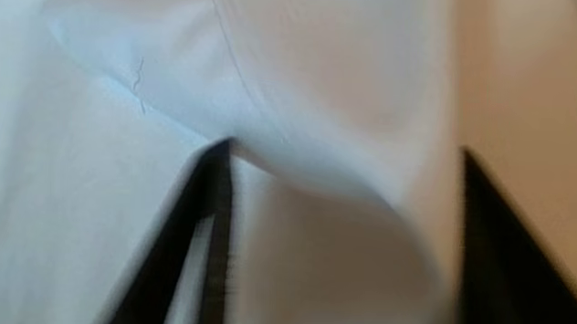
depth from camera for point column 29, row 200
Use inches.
Approximately 6.3 inches.
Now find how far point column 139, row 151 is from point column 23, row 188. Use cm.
The distance is about 3.8 centimeters.
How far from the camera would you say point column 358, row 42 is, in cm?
It's roughly 13.9 centimeters from the lens.
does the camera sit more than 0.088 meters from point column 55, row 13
Yes
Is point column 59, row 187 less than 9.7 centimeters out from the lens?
No
